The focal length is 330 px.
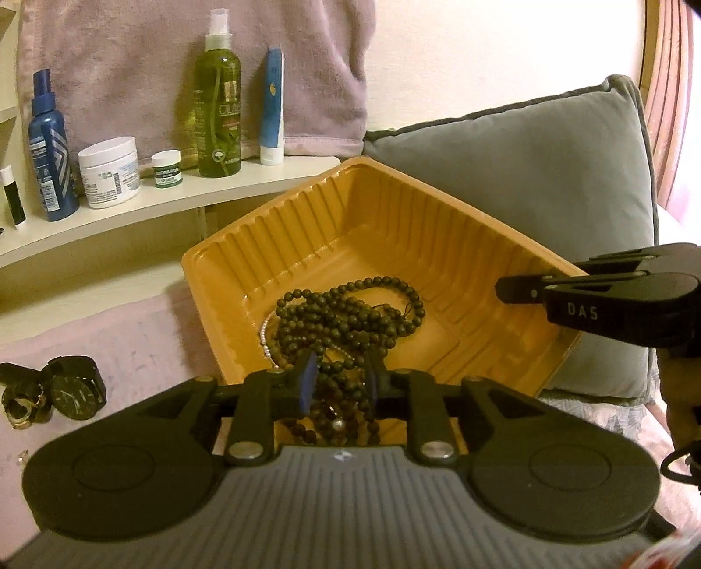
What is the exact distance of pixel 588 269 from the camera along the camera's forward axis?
0.166 metres

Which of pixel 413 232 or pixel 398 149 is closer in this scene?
pixel 413 232

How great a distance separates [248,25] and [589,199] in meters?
0.398

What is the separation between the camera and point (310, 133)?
38.0cm

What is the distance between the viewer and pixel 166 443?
0.185 feet

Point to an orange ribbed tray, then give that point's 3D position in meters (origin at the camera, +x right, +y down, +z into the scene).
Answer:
(206,280), at (-0.116, 0.000, 0.258)

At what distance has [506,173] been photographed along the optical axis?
298 millimetres

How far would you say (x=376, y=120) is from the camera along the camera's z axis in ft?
1.539

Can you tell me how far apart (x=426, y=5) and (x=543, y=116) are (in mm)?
298

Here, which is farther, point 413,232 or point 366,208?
point 366,208

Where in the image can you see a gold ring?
(23,458)

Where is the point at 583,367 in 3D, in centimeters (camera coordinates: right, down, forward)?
(26.9, 9.8, 28.8)

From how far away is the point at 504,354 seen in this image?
0.215 metres

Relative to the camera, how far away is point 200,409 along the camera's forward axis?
0.072 meters

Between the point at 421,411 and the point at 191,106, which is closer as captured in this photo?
the point at 421,411

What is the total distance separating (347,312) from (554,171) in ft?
0.818

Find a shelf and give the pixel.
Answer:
(175,201)

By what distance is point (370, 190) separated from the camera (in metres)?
0.319

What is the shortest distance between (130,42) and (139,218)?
7.25 inches

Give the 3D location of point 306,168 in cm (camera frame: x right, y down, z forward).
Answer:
(-4.4, -12.6, 35.0)
